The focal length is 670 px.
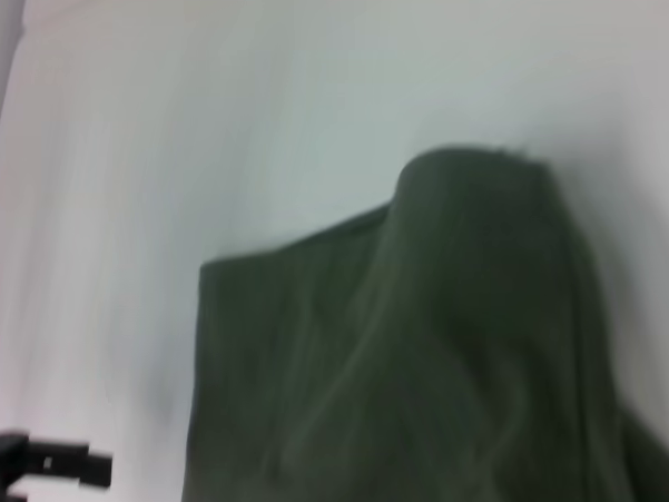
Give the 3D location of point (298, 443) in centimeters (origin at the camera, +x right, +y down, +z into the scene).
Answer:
(-1.7, 9.1, 32.1)

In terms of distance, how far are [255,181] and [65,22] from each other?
0.44 metres

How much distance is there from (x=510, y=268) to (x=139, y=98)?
0.44m

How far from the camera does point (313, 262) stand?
39.5 centimetres

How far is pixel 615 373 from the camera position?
277 millimetres

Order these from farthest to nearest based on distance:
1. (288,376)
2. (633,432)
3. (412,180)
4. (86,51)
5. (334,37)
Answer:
(86,51)
(334,37)
(288,376)
(412,180)
(633,432)

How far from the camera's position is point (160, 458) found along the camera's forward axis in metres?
0.47

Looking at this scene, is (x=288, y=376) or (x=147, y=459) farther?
(x=147, y=459)

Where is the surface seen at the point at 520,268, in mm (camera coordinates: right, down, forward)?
(73, 7, 265)

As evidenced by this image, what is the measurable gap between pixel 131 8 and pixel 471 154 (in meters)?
0.48

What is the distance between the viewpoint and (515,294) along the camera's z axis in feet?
0.86

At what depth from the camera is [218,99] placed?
515 mm

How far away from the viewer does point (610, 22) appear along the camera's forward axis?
30.7 cm

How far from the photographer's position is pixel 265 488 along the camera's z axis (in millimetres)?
335

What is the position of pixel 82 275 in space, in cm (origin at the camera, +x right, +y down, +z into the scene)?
(-23.0, 2.2, 62.0)

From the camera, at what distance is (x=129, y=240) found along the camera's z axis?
0.57 m

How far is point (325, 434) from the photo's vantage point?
30.5 centimetres

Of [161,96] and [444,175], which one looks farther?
[161,96]

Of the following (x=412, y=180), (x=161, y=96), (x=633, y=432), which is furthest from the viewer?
(x=161, y=96)

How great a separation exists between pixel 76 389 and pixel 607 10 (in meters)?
0.50

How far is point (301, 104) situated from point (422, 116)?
0.10 metres

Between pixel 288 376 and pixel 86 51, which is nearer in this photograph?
pixel 288 376

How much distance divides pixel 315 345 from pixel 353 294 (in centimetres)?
3.3
